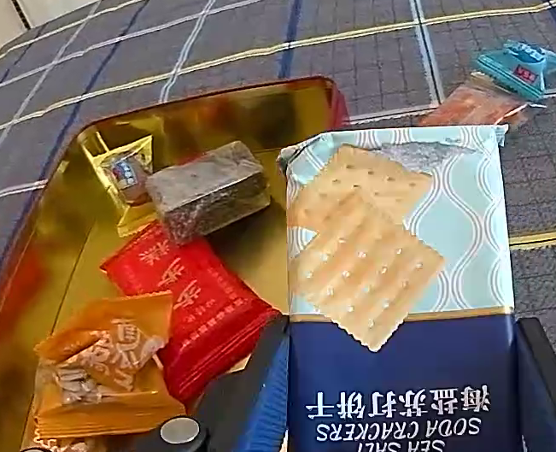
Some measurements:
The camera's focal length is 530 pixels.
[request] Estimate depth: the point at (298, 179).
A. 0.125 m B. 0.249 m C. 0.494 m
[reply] A.
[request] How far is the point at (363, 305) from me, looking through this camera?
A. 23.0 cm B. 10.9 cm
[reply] B.
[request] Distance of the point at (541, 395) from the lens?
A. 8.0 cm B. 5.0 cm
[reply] A.
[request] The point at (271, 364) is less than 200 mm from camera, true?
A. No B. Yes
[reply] B.
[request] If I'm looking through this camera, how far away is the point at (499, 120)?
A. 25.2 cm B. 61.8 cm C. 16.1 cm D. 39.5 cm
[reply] A.
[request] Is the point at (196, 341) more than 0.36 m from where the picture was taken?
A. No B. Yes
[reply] A.
